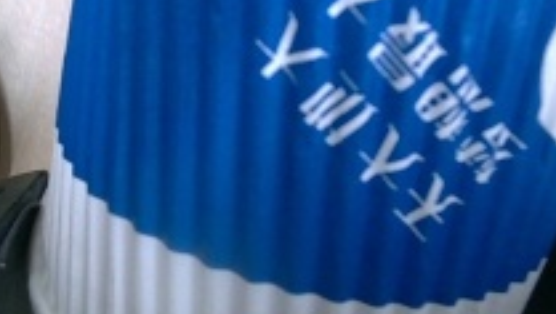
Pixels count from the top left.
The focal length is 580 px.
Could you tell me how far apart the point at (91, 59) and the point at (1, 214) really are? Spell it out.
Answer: Three centimetres.
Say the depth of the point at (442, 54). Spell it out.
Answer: Four centimetres.
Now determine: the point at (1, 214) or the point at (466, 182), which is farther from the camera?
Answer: The point at (1, 214).
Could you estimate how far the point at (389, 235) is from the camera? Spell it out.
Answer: Five centimetres.
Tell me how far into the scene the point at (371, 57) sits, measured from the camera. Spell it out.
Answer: Four centimetres.
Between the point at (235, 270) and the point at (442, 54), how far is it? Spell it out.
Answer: Two centimetres.
